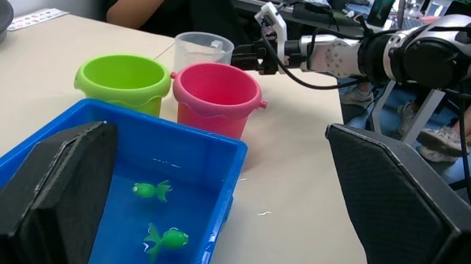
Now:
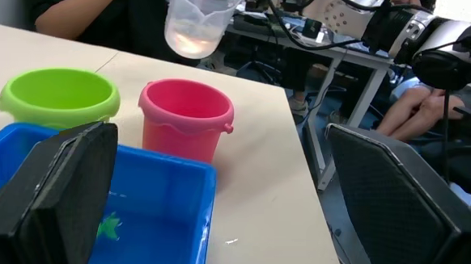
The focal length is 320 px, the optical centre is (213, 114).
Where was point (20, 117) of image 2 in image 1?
[90, 94]
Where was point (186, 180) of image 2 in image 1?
[221, 154]
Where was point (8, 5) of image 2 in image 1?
out of view
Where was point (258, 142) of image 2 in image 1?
[301, 128]
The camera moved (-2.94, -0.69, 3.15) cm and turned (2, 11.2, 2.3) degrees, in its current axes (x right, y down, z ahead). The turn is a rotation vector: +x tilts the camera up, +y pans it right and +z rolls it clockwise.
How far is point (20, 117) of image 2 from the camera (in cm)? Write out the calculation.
In image 1: (90, 94)
Lens distortion: small
With the camera's turn undone = (90, 94) rotated by (-2, -11.2, -2.3) degrees = (11, 111)
Disparity in x = 11 - 20 = -9 px, too small to triangulate
Depth ~ 31.1 cm
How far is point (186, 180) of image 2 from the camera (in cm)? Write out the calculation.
In image 1: (221, 154)
Lens distortion: small
With the camera's turn undone = (221, 154) rotated by (-2, -11.2, -2.3) degrees = (160, 167)
Disparity in x = 160 - 186 = -26 px
Pixels from centre = 160 - 213 = -53 px
Depth = (focal length * move right - pixels from centre * move ahead) / disparity = (320 * (-2.94) - (-53) * 3.15) / (-26) = (-940.8 - (-166.95)) / (-26) = -773.85 / (-26) = 29.8 cm
